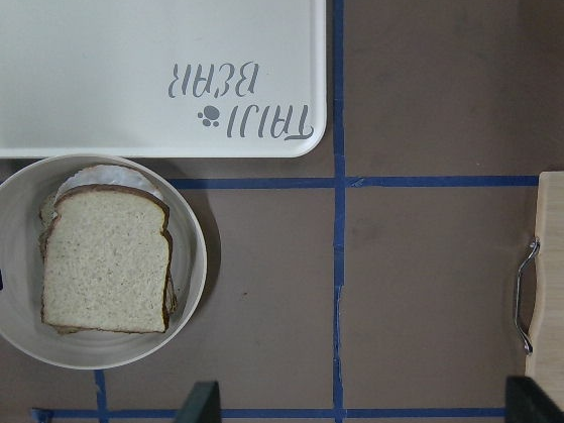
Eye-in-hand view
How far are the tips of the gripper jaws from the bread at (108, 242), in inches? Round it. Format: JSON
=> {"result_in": 13}
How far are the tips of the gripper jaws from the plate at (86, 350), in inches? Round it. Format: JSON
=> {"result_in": 16}
